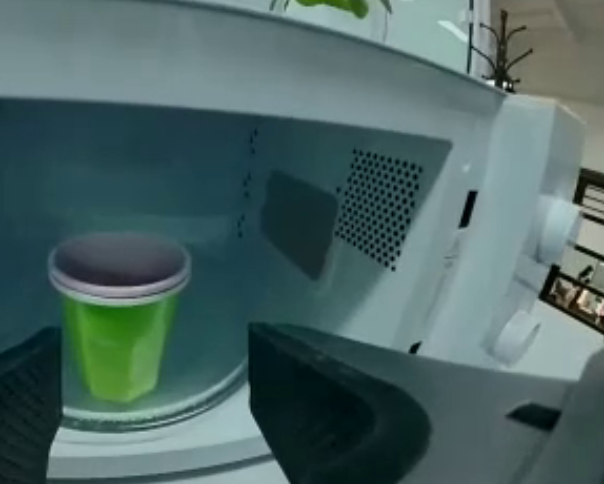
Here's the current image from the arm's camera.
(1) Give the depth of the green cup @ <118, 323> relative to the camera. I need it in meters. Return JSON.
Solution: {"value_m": 0.137}
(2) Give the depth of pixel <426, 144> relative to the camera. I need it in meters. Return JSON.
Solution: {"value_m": 0.186}
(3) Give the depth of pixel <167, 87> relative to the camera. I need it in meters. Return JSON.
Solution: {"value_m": 0.084}
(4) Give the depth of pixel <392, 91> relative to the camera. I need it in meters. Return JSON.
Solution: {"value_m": 0.136}
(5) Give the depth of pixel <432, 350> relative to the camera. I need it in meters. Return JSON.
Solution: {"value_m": 0.240}
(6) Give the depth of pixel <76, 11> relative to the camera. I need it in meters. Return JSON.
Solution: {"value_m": 0.058}
